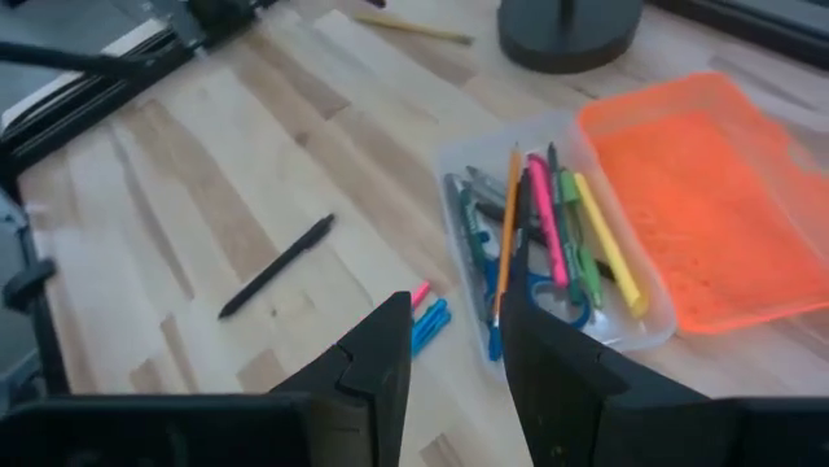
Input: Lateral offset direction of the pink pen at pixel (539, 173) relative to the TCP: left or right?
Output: Easy: right.
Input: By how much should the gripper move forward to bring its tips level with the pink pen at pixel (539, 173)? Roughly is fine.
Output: Roughly 0.28 meters.
